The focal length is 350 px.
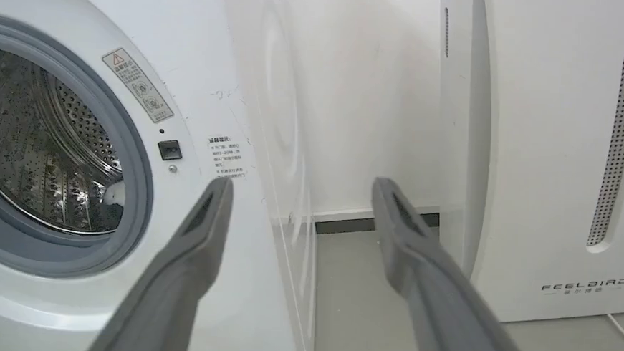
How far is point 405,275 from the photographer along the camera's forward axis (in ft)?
0.282

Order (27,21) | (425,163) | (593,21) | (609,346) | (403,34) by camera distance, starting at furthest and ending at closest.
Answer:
1. (425,163)
2. (403,34)
3. (609,346)
4. (593,21)
5. (27,21)

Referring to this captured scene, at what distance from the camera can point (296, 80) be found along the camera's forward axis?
2.761 feet

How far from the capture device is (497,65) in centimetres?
45.3

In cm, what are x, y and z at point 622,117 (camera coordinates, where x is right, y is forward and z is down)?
(41.4, 47.3, -7.7)

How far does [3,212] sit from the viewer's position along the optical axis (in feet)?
1.667

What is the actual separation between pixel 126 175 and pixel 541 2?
20.54 inches

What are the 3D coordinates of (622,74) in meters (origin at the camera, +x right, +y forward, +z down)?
(0.391, 0.445, -0.128)

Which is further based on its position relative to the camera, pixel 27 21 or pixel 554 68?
pixel 554 68

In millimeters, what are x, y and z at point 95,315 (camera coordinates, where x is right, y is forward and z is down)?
(-313, 492, 203)

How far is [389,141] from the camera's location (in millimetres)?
890

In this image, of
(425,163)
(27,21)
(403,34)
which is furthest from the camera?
(425,163)

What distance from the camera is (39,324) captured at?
19.31 inches

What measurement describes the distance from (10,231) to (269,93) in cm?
43.6

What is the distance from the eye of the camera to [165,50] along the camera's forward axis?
313 mm

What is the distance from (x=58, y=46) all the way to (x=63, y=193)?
0.383m

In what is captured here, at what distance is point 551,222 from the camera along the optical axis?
54.9 centimetres

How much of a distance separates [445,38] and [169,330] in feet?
2.095

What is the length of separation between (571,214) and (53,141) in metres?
0.861

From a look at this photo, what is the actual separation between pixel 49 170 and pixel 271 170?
464mm

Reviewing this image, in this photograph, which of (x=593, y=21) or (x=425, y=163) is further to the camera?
(x=425, y=163)

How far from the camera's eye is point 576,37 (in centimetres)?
42.8

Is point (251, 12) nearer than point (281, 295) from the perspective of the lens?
Yes
